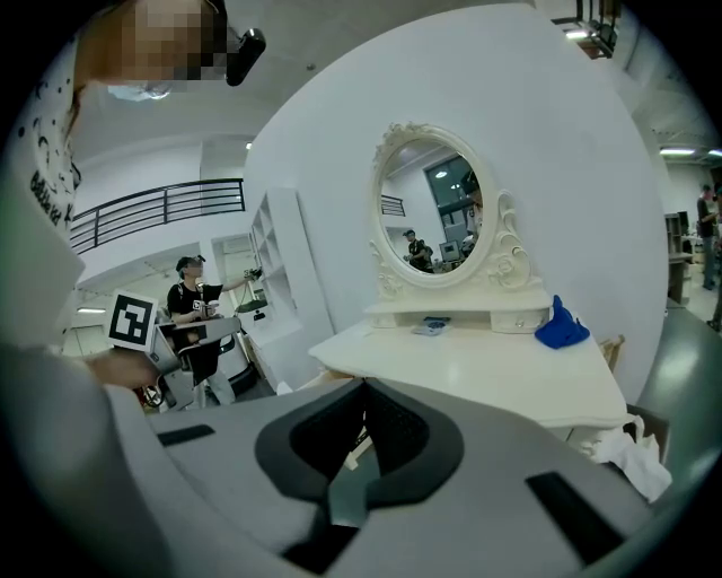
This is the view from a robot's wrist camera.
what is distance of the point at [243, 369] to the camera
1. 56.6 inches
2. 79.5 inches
2
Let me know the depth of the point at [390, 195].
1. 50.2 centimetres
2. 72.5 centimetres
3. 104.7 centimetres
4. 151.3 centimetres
2
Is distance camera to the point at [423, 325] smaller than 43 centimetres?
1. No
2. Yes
1
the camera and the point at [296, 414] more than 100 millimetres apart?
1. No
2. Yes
1
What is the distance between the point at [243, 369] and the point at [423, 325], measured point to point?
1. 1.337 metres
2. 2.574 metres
2
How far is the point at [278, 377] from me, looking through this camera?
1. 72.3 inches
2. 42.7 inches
2
